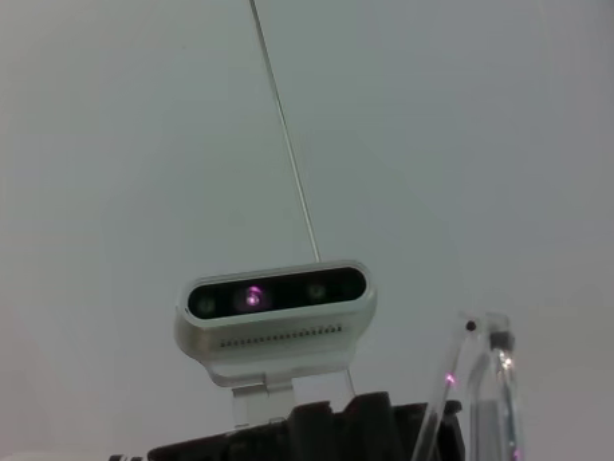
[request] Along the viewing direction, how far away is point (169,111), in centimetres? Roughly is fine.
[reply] 79 centimetres
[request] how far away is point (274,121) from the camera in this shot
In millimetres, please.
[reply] 791 millimetres
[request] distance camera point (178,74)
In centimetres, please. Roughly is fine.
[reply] 79 centimetres
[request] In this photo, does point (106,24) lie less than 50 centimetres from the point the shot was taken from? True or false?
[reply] false
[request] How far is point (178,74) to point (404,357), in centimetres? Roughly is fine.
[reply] 35 centimetres
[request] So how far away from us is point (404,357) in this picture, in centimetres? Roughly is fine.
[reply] 80 centimetres
